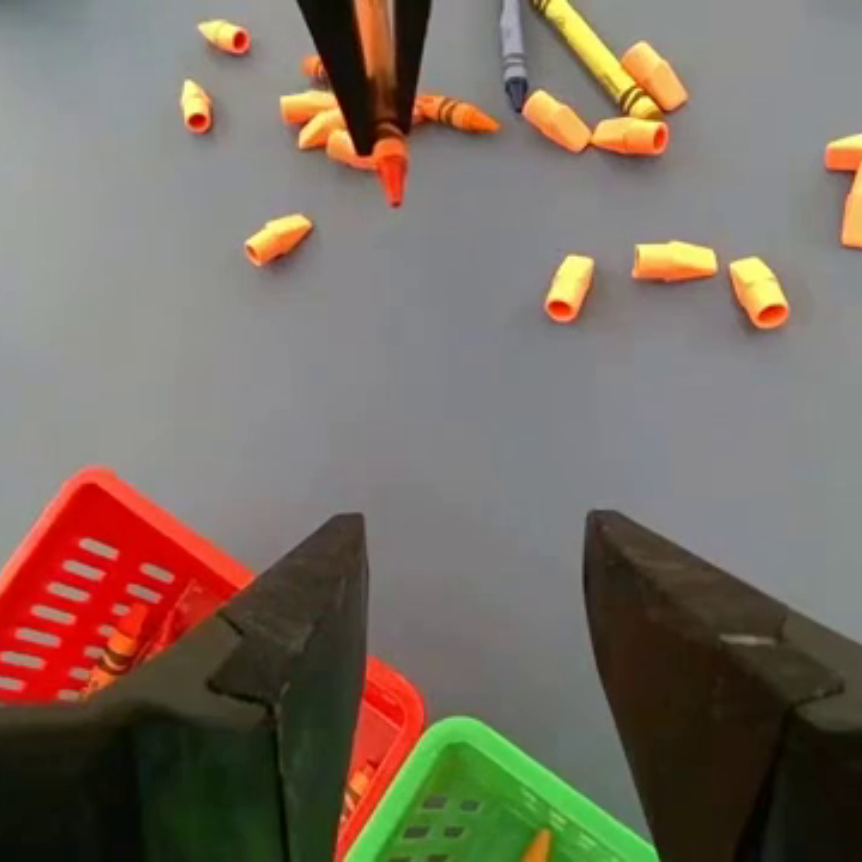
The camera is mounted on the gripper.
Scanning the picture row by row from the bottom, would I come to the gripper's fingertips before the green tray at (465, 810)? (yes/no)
no

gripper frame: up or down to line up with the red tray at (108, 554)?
down

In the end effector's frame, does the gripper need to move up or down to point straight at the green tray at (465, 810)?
down

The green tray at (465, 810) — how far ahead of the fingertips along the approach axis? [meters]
0.037

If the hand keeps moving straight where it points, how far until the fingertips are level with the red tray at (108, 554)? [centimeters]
10.0

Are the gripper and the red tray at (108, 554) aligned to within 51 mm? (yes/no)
no

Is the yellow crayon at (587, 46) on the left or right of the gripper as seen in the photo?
right

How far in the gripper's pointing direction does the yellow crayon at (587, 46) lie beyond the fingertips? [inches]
8.1

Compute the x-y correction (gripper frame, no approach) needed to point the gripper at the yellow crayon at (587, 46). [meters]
0.054 right / 0.086 up

